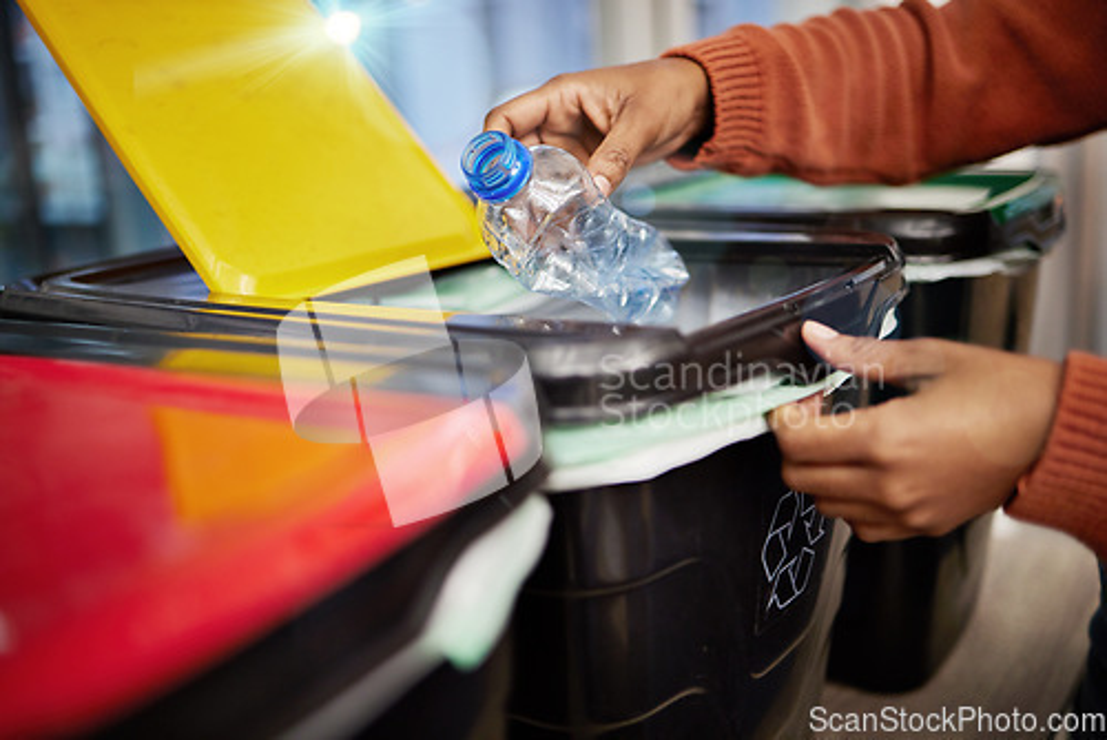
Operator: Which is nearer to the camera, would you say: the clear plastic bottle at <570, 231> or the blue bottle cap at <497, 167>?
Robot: The blue bottle cap.
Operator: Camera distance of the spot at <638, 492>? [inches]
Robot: 19.7 inches.
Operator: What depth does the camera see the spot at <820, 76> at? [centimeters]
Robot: 75.0 centimeters.
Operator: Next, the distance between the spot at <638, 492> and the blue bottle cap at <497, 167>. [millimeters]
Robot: 154 millimeters.
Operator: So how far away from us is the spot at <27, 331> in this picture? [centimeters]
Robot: 57.6 centimeters.
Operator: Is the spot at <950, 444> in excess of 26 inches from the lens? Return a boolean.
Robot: False
